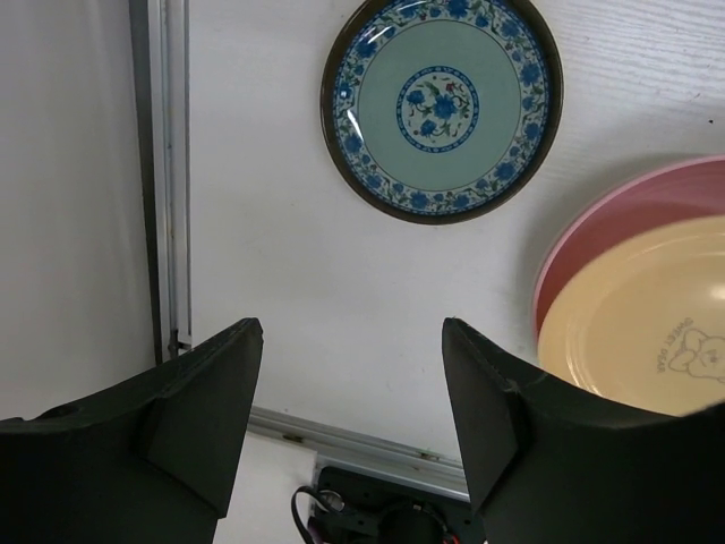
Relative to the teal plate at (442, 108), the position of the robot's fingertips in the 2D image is lower.
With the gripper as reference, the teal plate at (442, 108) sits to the right.
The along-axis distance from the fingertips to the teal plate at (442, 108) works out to 18.6 centimetres.
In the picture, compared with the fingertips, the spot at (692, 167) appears higher.
